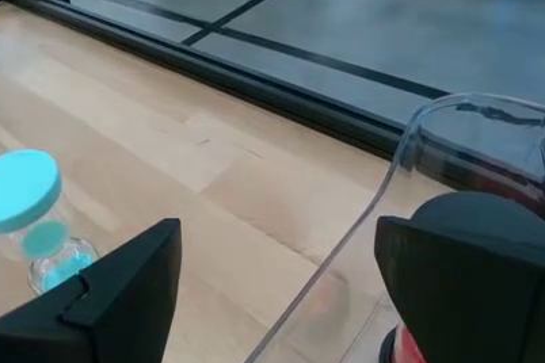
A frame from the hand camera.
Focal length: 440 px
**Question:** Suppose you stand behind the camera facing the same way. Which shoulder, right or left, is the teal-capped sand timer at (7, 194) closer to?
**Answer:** left

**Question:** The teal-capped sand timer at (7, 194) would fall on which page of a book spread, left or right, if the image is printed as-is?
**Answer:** left

